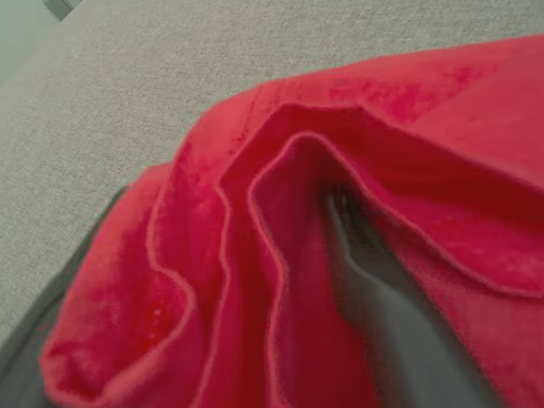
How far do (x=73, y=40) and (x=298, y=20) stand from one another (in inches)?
10.19

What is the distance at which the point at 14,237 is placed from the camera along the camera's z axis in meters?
0.26

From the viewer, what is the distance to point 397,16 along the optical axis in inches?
8.60

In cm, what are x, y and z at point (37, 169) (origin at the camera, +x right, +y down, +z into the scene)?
(-16.1, -2.3, 28.5)

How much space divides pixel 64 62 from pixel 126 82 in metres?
0.12

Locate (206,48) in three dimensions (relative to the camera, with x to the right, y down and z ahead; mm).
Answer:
(-42, -100, 274)

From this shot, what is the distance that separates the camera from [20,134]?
1.073 ft

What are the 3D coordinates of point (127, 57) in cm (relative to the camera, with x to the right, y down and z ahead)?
(-11.0, -11.1, 31.6)

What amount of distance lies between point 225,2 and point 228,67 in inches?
3.10

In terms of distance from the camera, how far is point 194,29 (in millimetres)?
295

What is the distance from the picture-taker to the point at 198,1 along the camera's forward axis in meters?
0.32

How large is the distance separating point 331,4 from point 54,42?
1.049 ft

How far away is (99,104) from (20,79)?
7.18 inches

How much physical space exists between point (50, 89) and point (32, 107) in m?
0.02

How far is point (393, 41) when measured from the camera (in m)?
0.21

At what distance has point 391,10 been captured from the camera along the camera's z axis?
223 millimetres

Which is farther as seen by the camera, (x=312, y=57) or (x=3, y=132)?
(x=3, y=132)

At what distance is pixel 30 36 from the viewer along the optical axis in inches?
36.75

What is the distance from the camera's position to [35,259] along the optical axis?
0.785ft
